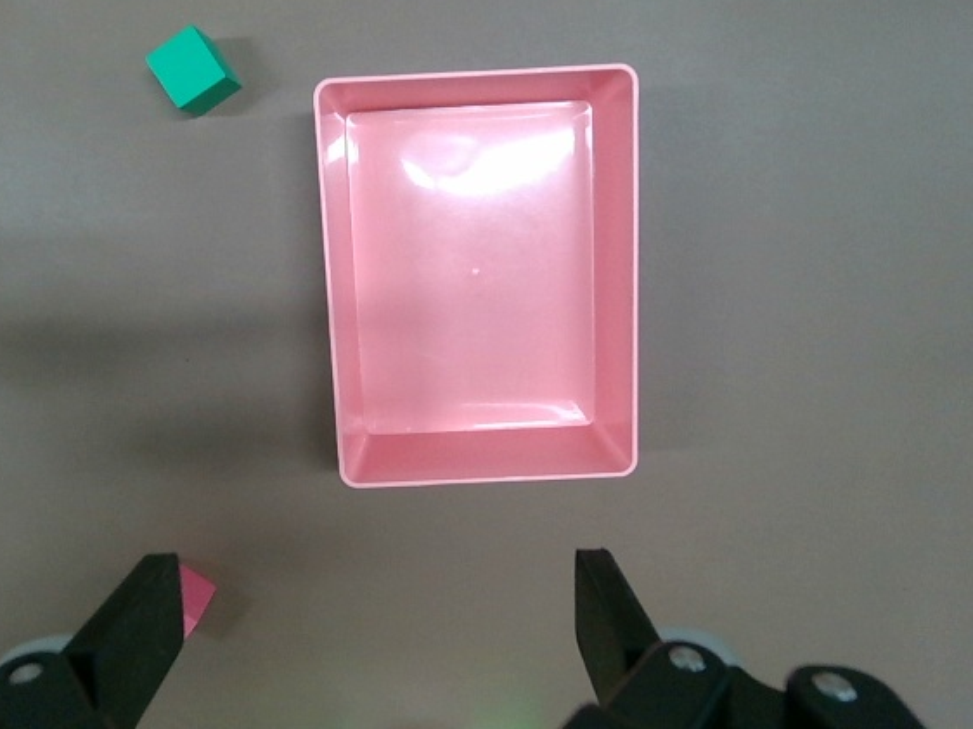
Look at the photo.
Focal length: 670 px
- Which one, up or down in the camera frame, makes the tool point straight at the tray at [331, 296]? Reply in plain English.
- Should be up.
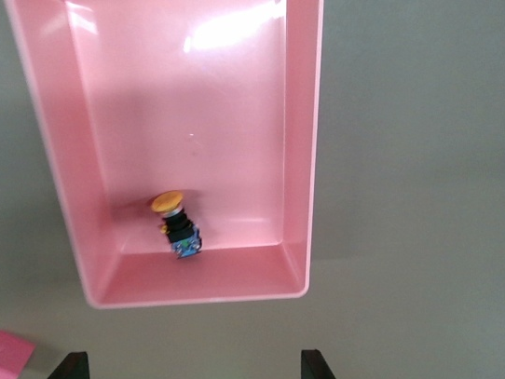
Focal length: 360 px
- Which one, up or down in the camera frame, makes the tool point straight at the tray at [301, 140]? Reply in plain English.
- Should be up.
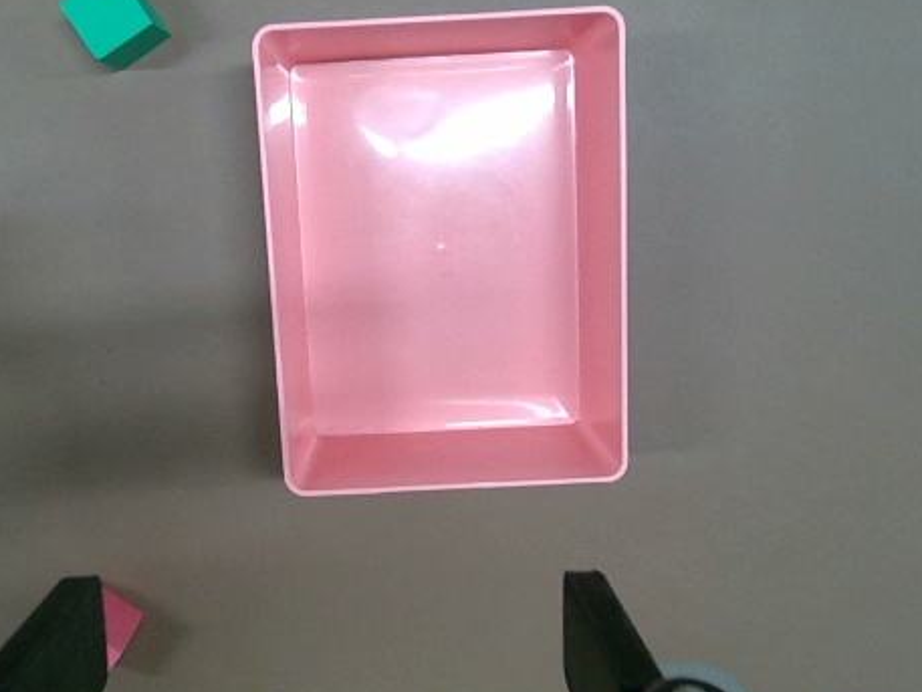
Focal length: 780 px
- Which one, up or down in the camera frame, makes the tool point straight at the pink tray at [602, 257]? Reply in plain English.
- Should be up.
